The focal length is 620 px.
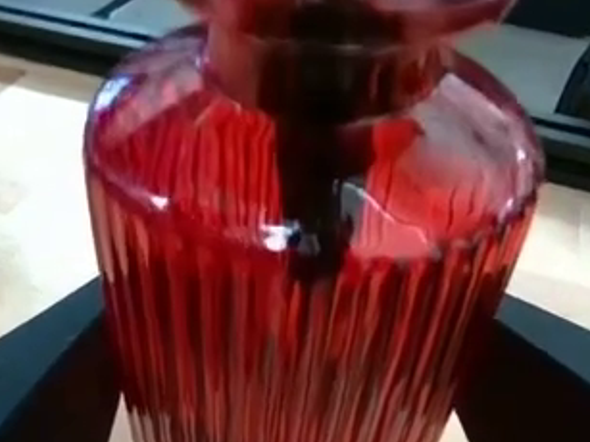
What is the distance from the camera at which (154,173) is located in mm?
65

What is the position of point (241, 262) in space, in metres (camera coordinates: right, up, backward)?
(-0.005, -0.004, -0.062)

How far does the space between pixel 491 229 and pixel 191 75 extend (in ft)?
0.120

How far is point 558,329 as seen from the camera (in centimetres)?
8.6

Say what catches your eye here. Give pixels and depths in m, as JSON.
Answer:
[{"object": "red vase", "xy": [308, 243], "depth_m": 0.062}]

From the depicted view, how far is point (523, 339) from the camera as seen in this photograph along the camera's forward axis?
0.271 feet

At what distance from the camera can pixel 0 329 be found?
17.6 cm

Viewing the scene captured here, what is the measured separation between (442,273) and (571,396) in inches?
0.91

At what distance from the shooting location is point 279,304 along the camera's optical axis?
0.208ft

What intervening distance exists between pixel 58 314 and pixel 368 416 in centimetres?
4.3

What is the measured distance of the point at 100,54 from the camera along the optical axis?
0.283m

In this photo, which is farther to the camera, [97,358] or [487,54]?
[487,54]

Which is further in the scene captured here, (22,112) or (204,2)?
(22,112)

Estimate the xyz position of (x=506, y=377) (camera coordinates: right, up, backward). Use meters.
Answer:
(0.028, -0.021, -0.087)

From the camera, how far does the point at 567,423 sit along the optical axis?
7.5cm

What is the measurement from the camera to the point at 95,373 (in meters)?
0.084

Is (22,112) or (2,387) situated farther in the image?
(22,112)
